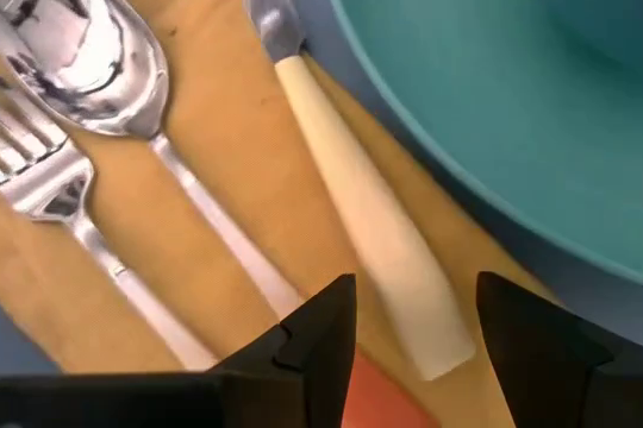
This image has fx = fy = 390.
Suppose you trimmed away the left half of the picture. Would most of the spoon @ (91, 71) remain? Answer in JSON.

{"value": "no"}

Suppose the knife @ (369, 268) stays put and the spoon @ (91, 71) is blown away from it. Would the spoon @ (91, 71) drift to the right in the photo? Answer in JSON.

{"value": "no"}

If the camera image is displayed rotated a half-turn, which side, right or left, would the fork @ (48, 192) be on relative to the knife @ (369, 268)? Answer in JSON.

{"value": "right"}

